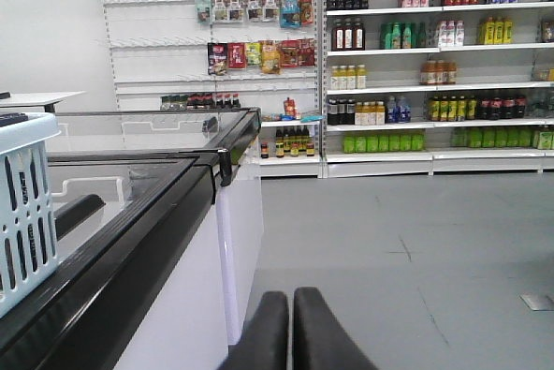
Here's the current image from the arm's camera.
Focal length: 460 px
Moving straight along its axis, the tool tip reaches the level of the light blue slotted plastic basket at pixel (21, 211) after 10 inches.
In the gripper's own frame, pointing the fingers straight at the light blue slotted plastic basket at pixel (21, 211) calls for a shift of 9 inches to the left and 3 inches down.
